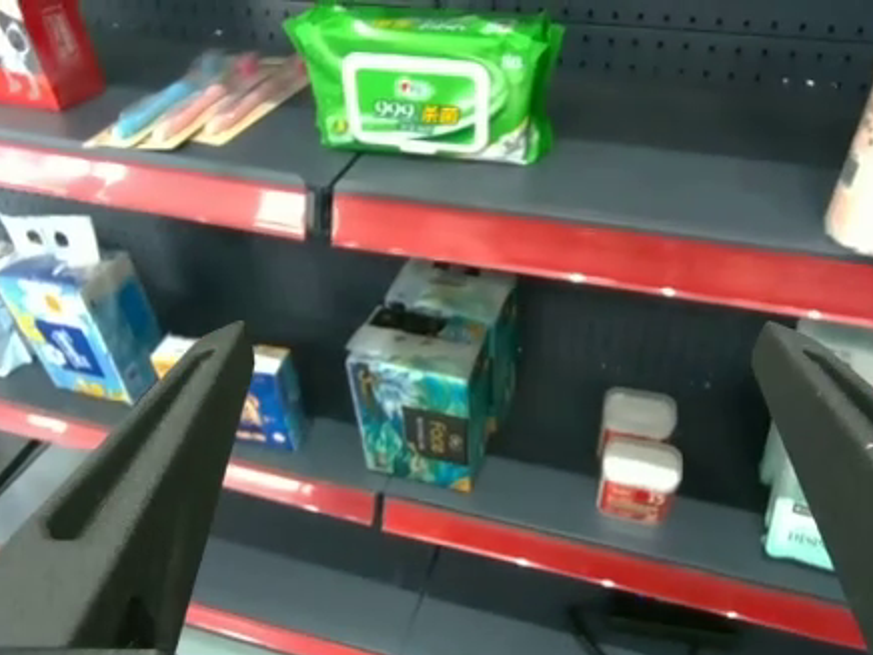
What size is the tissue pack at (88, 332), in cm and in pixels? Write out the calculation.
Real size ≈ 18.4 cm
Endpoints: (57, 259), (117, 399)
Size in pixels = √((117 - 57)² + (399 - 259)²) = 152 px
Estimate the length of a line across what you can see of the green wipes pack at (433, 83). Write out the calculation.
Real size ≈ 18.5 cm
Endpoints: (310, 78), (544, 89)
Size in pixels = √((544 - 310)² + (89 - 78)²) = 234 px
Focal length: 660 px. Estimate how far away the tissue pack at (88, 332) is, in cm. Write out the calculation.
Distance from the camera = focal length · real size / size in pixels = 660 · 18.4 / 152 = 79.9 cm
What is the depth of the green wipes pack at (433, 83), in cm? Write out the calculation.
Distance from the camera = focal length · real size / size in pixels = 660 · 18.5 / 234 = 52.2 cm
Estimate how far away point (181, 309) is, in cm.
100.7
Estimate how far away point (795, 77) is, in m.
0.630
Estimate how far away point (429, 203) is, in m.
0.494
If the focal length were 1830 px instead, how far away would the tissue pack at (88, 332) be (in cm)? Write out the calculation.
Distance from the camera = focal length · real size / size in pixels = 1830 · 18.4 / 152 = 221.5 cm
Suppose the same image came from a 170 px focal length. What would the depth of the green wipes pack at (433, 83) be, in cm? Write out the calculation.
Distance from the camera = focal length · real size / size in pixels = 170 · 18.5 / 234 = 13.4 cm
